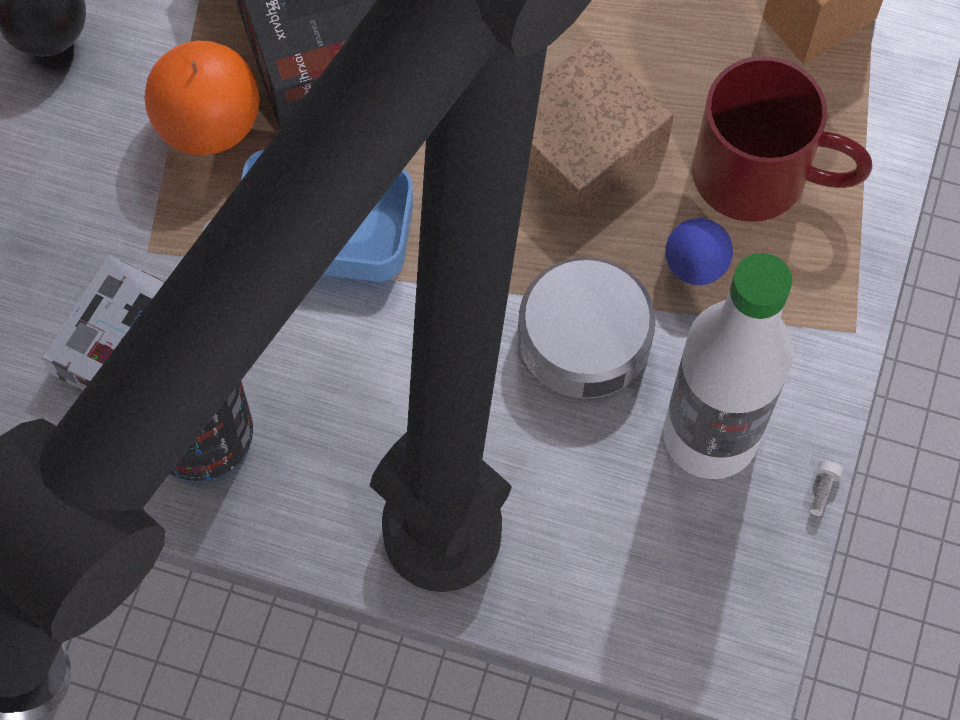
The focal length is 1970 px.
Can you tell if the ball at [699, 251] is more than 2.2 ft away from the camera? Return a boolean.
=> true
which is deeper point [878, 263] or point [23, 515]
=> point [878, 263]
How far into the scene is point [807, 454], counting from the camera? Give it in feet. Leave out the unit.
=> 4.0
